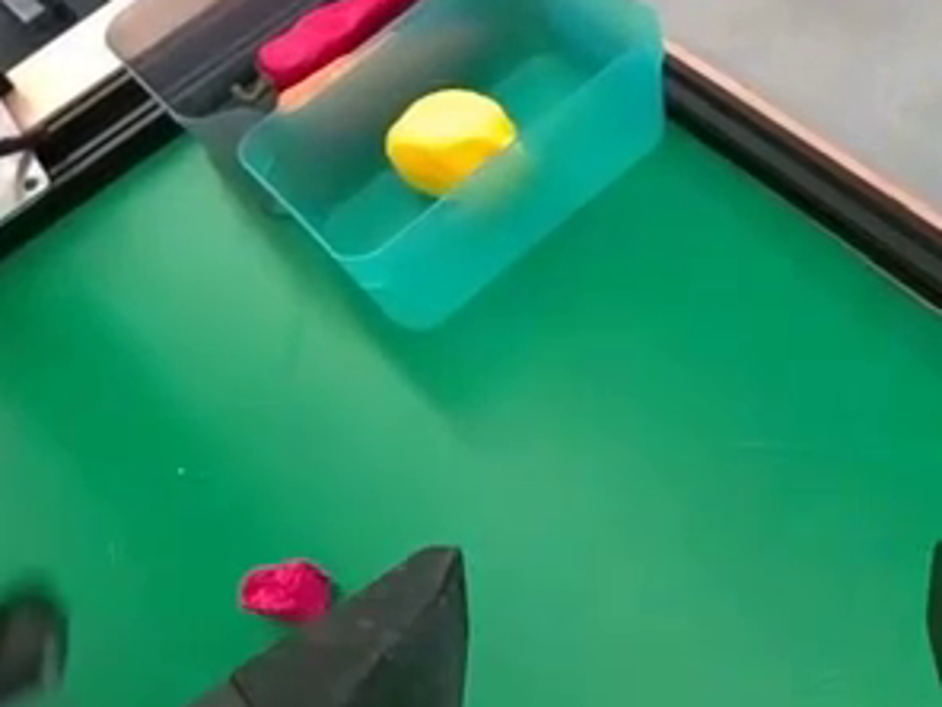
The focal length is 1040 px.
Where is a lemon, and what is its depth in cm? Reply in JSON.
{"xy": [447, 135], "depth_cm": 51.2}
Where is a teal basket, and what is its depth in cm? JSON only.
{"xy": [526, 30], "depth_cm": 57.7}
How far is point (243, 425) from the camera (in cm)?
50.6
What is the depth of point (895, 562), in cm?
38.4
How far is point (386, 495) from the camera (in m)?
0.461
